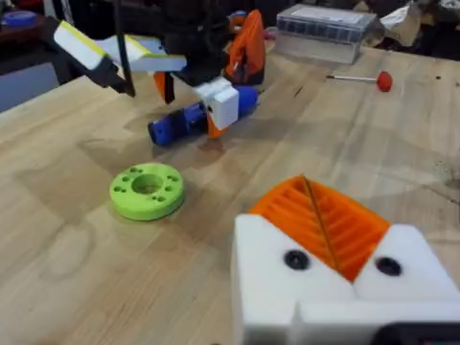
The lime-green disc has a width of 8.7 centimeters.
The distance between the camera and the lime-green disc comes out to 43.9 centimeters.
